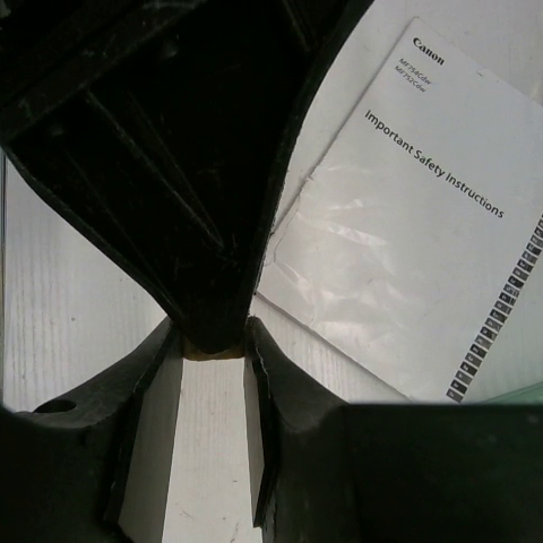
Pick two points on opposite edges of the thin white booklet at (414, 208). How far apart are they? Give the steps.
Real span ≈ 18.1 cm
Endpoints: (328, 152), (526, 282)
Apparent span = √((526 − 328)² + (282 − 152)²) = 237 px
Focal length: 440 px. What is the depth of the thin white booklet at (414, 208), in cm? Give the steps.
Distance = focal length × real span / apparent span = 440 × 18.1 / 237 = 33.6 cm
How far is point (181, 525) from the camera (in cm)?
28.3
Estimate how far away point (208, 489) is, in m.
0.289
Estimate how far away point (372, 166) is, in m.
0.330
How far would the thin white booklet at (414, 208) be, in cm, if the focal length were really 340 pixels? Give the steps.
Distance = focal length × real span / apparent span = 340 × 18.1 / 237 = 26.0 cm
